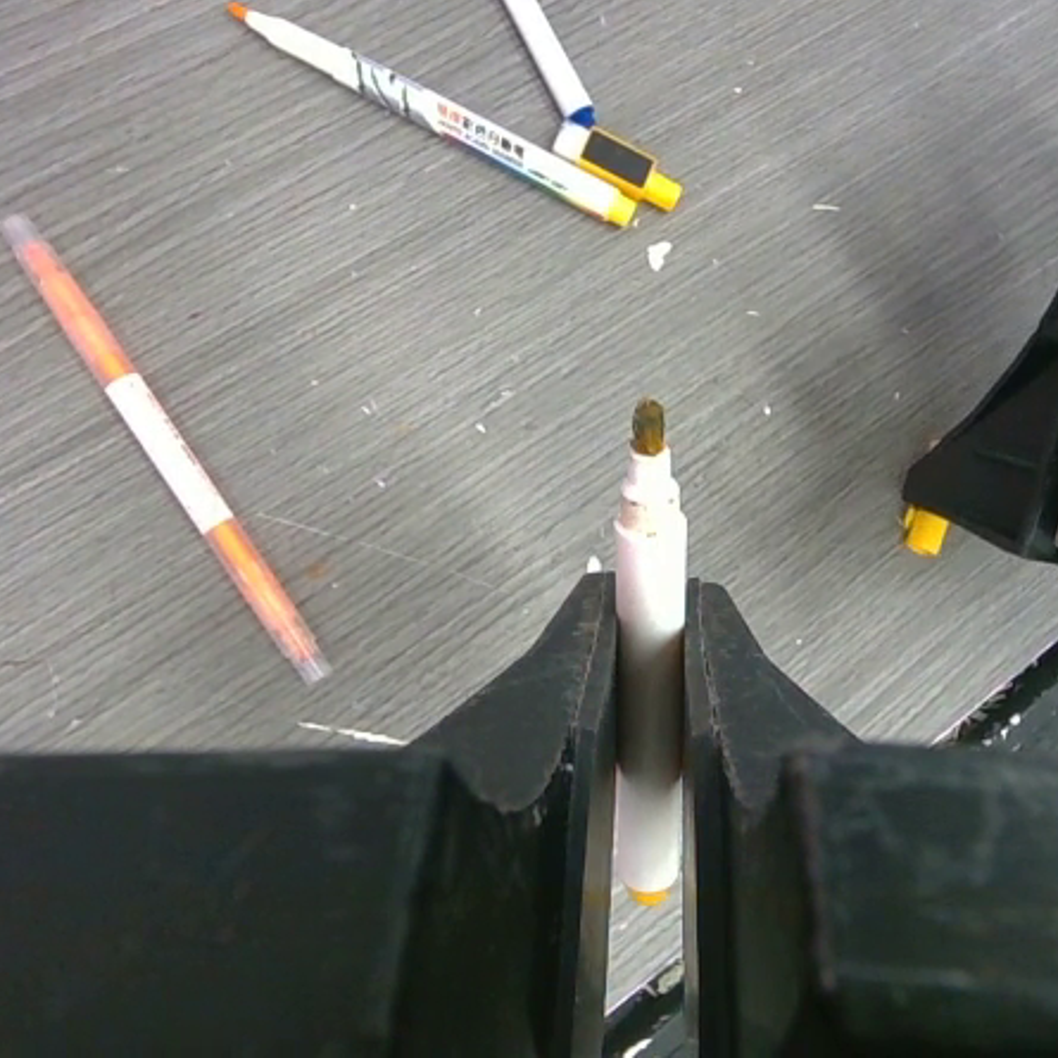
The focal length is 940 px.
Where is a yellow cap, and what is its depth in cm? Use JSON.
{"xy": [928, 529], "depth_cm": 31.4}
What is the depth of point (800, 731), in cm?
8.7
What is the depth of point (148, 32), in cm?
27.4
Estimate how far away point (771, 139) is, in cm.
32.3
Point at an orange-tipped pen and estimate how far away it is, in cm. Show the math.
Location: (141, 410)
Edges: (11, 216), (319, 679)
Span in the image = √((319 − 11)² + (679 − 216)²) = 556 px
True span ≈ 15.4 cm
Distance from the camera = focal length × true span / span in the image = 940 × 15.4 / 556 = 26.0 cm
